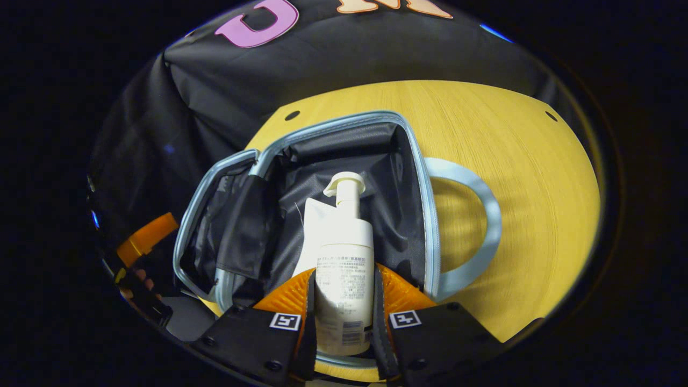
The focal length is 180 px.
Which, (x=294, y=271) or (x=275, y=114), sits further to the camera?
(x=275, y=114)

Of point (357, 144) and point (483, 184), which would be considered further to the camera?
point (357, 144)

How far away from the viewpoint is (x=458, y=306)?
0.057 meters

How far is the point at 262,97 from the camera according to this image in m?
0.531

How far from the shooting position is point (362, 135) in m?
0.224

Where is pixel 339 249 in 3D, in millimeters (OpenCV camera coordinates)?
(-2, 40, 118)

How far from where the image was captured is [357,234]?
0.125 meters

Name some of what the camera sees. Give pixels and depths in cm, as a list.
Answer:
- suitcase [344,119]: 21.7 cm
- white tube [311,234]: 21.1 cm
- pump bottle [345,252]: 11.6 cm

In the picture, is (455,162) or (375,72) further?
(375,72)

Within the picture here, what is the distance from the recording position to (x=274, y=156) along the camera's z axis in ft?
0.861

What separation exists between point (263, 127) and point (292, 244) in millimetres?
556

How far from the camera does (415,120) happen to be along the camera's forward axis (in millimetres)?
284

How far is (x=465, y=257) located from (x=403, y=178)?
125 millimetres

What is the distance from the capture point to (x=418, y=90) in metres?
0.344

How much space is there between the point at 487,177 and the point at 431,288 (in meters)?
0.198

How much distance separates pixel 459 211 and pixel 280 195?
254 millimetres

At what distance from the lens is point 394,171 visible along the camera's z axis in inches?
8.62

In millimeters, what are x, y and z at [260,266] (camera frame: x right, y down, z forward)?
(-105, 99, 188)
